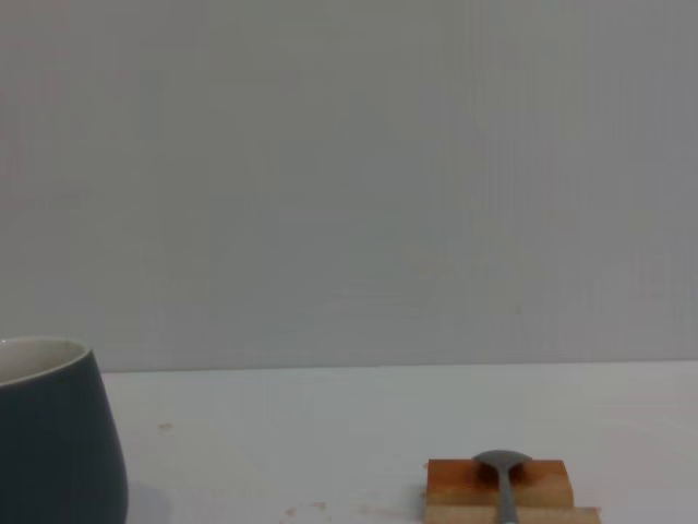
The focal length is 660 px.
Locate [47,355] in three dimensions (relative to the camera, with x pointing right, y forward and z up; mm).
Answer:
(-139, 301, -41)

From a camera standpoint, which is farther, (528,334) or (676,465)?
(528,334)

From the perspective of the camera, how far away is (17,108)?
49.3 cm

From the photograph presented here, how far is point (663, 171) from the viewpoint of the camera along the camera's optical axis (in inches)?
18.24

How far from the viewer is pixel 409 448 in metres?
0.372

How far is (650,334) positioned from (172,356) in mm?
371

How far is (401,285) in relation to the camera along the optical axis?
19.76 inches

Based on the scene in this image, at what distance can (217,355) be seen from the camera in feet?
1.752

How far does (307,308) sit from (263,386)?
0.069m

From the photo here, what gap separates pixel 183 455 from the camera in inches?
15.00

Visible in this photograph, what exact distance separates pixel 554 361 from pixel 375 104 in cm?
23.5

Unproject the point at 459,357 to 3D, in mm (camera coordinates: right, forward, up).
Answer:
(80, 511, -73)

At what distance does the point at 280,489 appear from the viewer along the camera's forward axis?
0.334 metres

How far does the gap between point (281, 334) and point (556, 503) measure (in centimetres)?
28.1

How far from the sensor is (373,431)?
15.64 inches

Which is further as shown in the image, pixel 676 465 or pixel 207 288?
pixel 207 288

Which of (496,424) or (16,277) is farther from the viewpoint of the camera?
(16,277)

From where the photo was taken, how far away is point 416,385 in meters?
0.471

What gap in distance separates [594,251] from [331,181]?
0.199 m

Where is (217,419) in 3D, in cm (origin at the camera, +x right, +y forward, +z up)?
(-9.0, 43.2, -10.2)

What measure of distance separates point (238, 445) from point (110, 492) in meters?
0.117
